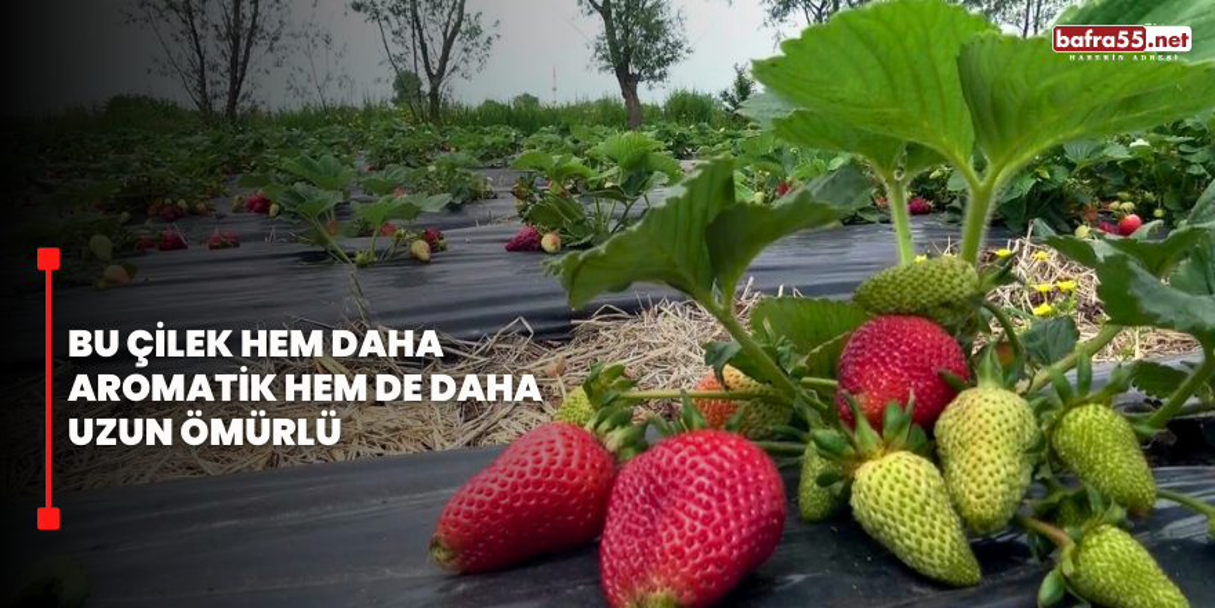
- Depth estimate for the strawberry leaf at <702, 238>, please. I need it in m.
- 0.300 meters
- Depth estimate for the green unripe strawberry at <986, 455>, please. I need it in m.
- 0.295 meters
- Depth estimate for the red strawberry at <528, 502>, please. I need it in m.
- 0.322 meters
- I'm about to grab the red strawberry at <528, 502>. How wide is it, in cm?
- 2.8 centimeters
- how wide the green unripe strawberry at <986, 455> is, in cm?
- 2.1 centimeters
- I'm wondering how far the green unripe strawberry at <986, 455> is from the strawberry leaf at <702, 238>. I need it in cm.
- 8.0 centimeters
